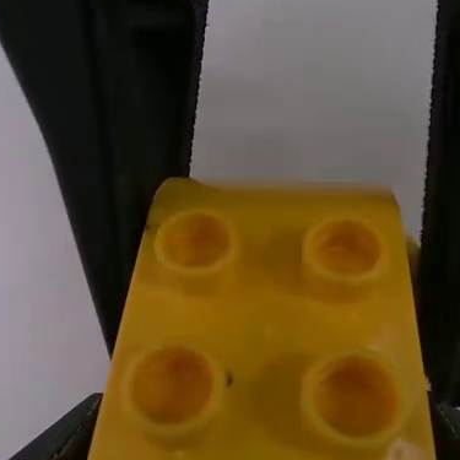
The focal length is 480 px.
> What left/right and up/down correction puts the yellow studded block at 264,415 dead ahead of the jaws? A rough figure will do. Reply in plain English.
0 cm to the right and 4 cm up to line up with the yellow studded block at 264,415.
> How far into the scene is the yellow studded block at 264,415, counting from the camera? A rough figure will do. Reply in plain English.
5 cm or so.
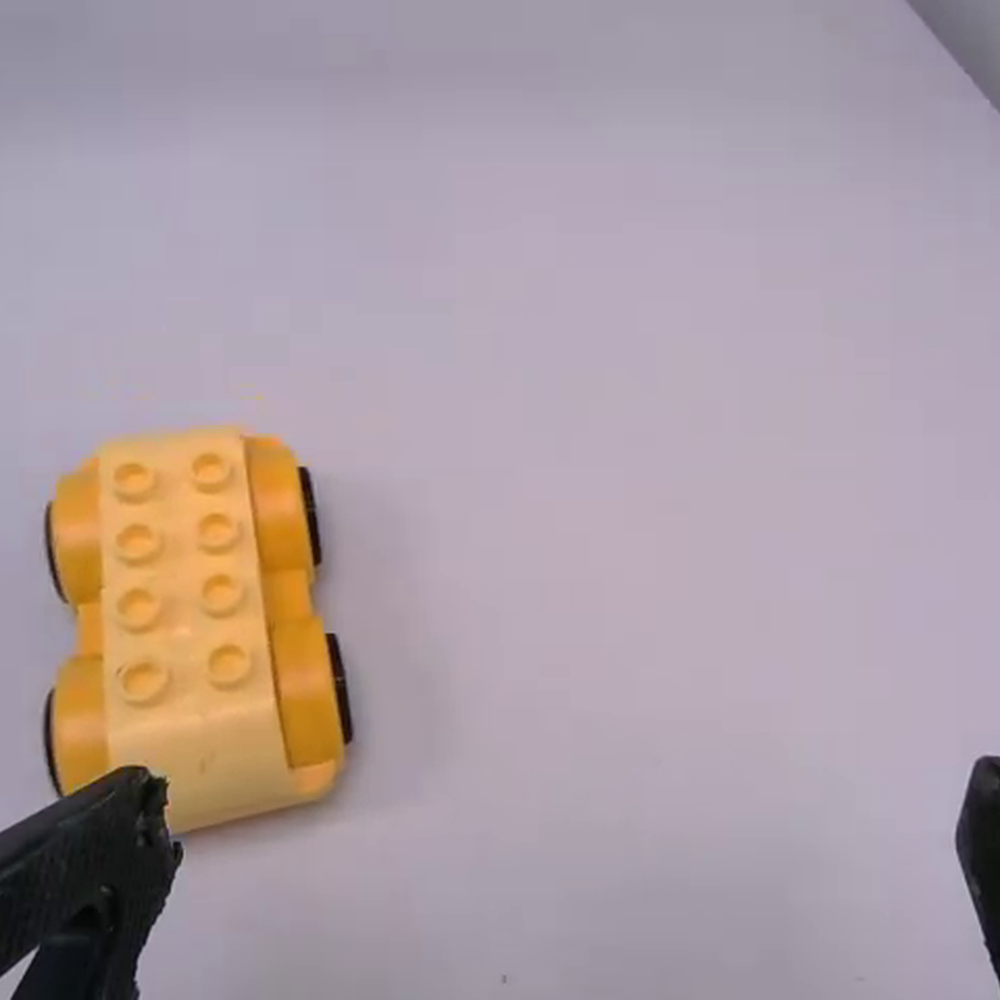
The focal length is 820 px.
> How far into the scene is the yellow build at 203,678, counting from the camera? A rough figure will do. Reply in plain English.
16 cm or so.
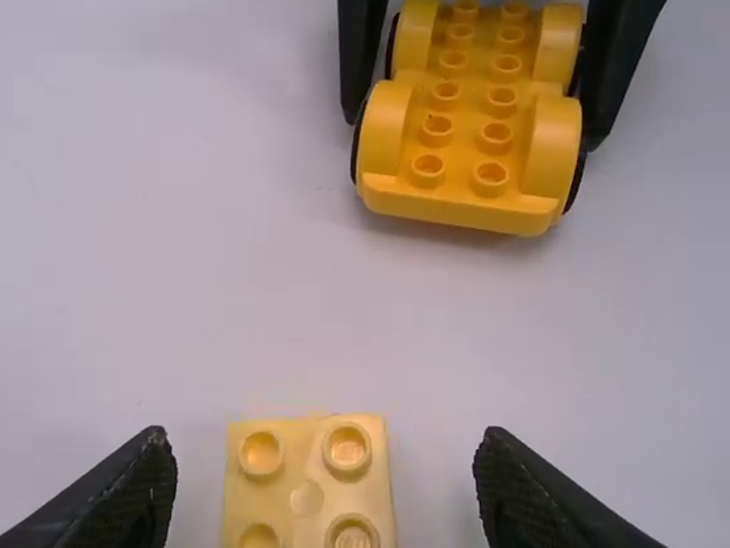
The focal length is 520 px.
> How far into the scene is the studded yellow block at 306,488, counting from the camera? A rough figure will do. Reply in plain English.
9 cm or so.
